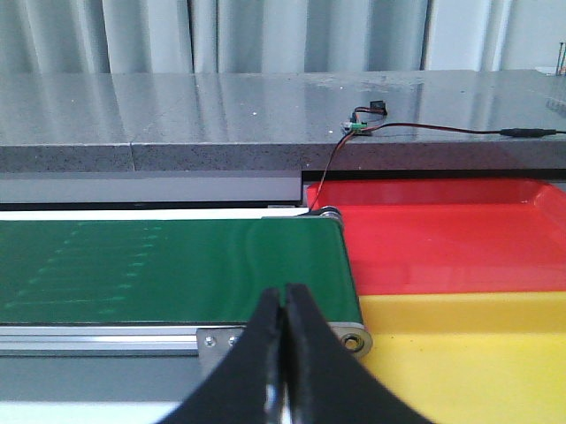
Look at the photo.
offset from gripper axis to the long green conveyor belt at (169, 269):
9 centimeters left / 10 centimeters down.
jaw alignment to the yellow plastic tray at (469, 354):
15 centimeters right / 16 centimeters down.
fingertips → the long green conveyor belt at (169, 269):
25 centimeters.
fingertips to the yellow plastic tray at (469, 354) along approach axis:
19 centimeters.
